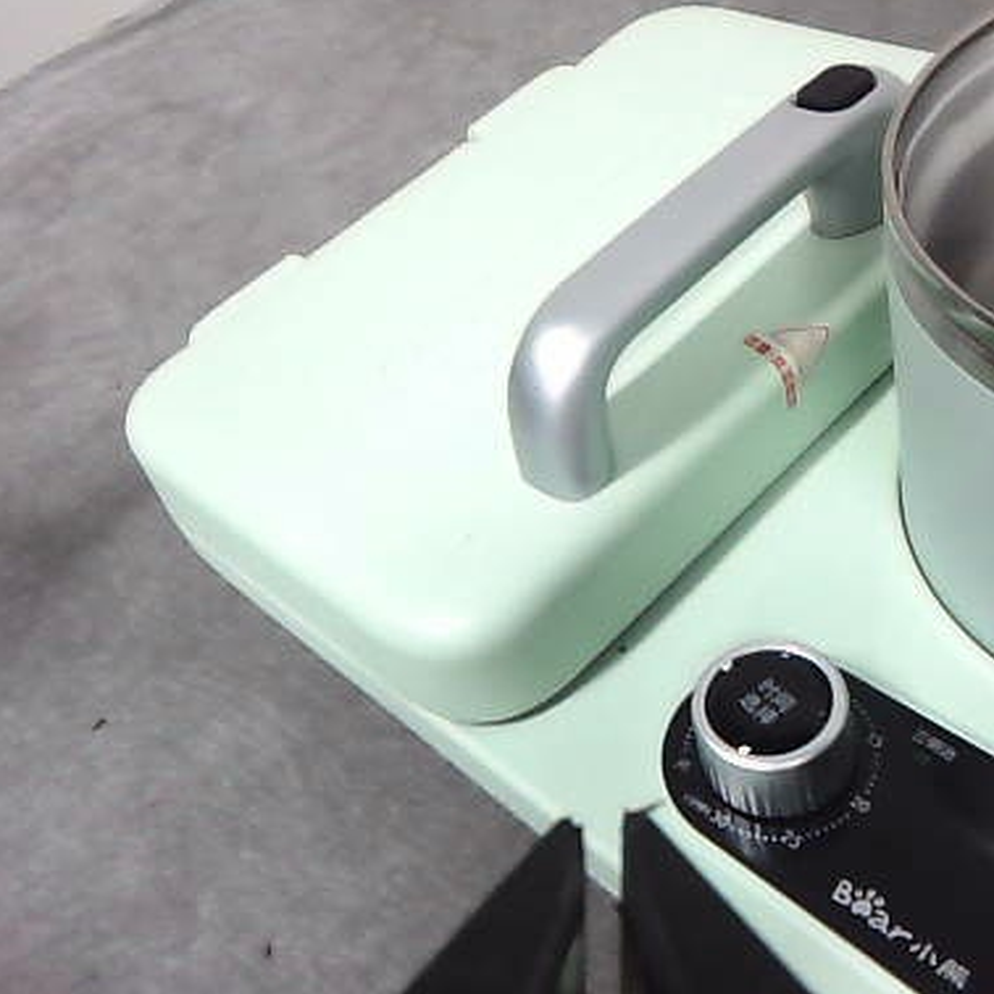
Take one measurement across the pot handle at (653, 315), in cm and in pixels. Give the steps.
Physical size ≈ 13.2 cm
Opposite edges: (515, 449), (896, 82)
Apparent size = √((896 - 515)² + (449 - 82)²) = 529 px
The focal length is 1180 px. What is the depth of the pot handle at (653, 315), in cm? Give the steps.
Depth = focal length · physical size / apparent size = 1180 · 13.2 / 529 = 29.4 cm
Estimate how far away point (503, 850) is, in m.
0.324
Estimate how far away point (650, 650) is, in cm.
28.6
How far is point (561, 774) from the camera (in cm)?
27.0
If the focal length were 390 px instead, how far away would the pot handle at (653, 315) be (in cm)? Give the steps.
Depth = focal length · physical size / apparent size = 390 · 13.2 / 529 = 9.7 cm
